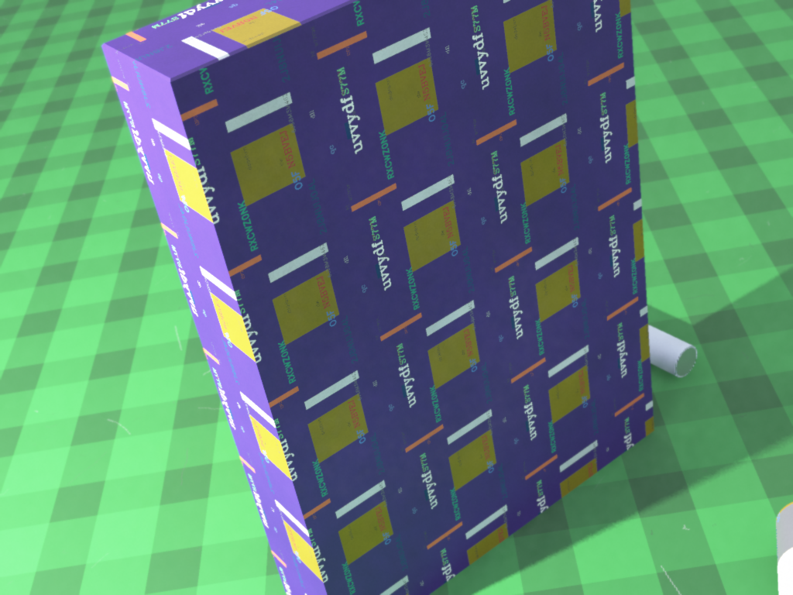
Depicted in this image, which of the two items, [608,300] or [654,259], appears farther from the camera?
[654,259]

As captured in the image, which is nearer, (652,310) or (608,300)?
(608,300)

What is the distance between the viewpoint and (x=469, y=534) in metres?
0.52

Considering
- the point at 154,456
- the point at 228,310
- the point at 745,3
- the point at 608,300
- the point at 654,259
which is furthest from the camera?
the point at 745,3

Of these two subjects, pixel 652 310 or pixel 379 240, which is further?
pixel 652 310

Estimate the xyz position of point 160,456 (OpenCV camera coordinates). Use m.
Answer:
(-0.130, 0.088, 0.635)

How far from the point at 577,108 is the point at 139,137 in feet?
0.57

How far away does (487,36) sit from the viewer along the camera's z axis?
41.7 cm

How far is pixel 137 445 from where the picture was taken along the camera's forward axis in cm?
64.6

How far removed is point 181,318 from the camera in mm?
743

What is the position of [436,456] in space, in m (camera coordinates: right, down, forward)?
(0.017, 0.068, 0.490)

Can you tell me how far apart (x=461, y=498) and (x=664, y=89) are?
0.49m

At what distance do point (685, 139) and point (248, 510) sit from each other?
0.43 m

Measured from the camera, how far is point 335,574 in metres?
0.48

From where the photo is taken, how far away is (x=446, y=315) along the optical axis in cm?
46.0

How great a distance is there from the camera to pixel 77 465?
64.1cm

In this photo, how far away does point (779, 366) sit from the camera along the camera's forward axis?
61.0 cm

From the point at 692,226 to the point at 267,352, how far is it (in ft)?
1.31

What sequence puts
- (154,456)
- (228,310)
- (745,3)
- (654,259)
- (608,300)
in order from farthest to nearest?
(745,3)
(654,259)
(154,456)
(608,300)
(228,310)

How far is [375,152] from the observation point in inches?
16.00

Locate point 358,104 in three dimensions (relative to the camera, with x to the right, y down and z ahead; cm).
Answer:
(-1.3, -6.6, 39.4)

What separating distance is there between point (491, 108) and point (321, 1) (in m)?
0.08

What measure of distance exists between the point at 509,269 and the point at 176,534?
234 mm
